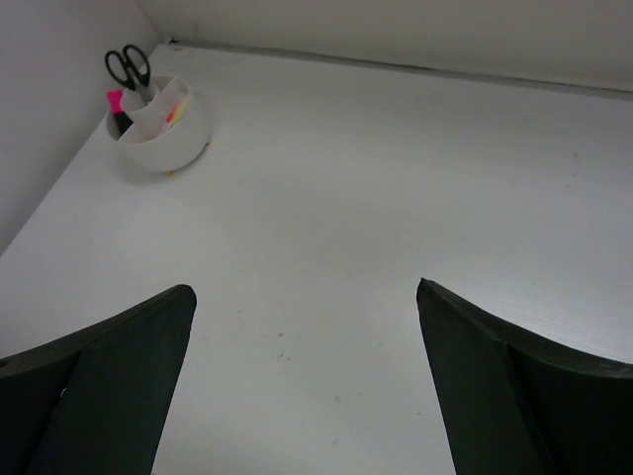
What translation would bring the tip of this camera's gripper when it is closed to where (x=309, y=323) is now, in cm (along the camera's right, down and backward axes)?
(-0.7, 8.9, -36.4)

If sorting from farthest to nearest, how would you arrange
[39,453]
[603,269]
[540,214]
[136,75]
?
[136,75]
[540,214]
[603,269]
[39,453]

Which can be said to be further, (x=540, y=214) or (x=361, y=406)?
(x=540, y=214)

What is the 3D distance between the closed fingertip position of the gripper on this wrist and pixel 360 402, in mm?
357

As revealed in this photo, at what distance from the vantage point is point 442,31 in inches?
24.28

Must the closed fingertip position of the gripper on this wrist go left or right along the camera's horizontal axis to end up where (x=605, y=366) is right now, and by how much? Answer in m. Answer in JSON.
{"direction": "right", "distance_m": 0.056}

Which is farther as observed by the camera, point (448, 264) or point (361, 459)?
point (448, 264)

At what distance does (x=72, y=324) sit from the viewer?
0.579 metres

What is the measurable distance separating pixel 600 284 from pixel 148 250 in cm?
62.5

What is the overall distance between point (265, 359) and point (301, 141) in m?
0.355

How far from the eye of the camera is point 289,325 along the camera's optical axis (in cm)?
51.6

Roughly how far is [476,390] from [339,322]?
0.417 meters

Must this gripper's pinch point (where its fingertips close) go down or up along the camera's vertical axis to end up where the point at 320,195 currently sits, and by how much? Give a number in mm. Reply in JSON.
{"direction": "up", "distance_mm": 87}

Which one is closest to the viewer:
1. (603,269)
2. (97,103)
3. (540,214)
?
(603,269)

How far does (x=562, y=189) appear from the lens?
529 millimetres

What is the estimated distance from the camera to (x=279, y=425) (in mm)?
463

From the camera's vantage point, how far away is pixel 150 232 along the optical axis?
62.7 cm

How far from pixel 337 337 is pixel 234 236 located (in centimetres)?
22.2

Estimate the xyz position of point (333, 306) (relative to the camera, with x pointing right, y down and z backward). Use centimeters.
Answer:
(2.0, 8.7, -51.6)

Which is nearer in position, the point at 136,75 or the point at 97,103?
the point at 136,75

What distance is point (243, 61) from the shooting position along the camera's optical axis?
774mm

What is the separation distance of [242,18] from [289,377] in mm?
668

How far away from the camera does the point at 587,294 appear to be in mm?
464

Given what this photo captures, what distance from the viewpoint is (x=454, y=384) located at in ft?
0.358

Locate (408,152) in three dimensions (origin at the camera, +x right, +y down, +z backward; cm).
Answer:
(14.0, -13.5, -60.3)

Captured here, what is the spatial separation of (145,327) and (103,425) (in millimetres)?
27

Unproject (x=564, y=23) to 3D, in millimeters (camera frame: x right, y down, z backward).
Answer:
(342, -302, -537)
